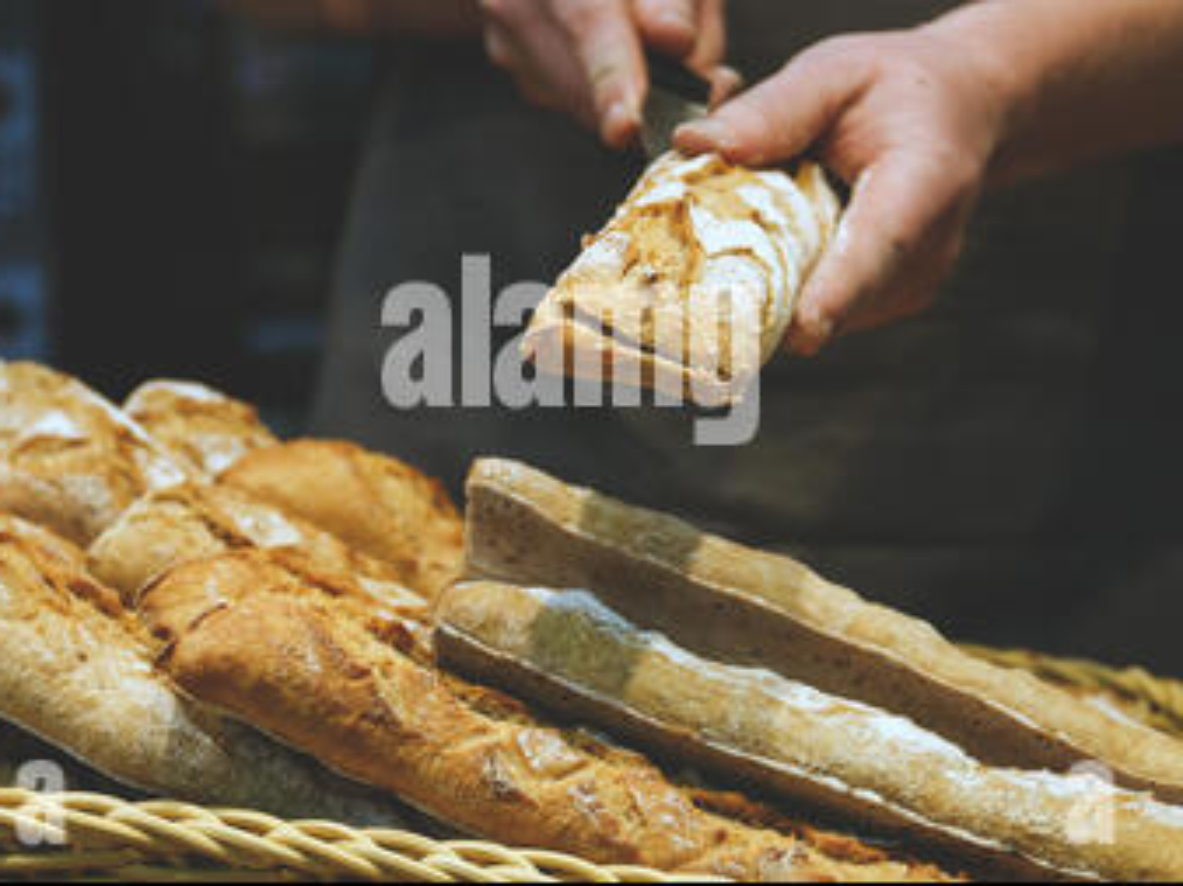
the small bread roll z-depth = 774 millimetres
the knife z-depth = 947 millimetres
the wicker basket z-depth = 752 millimetres
